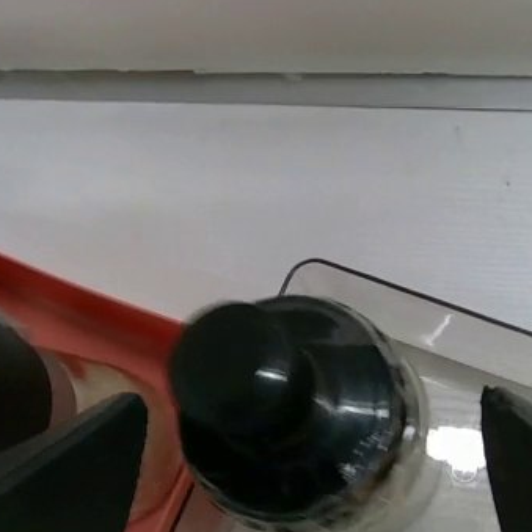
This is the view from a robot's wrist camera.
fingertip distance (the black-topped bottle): 1.1 inches
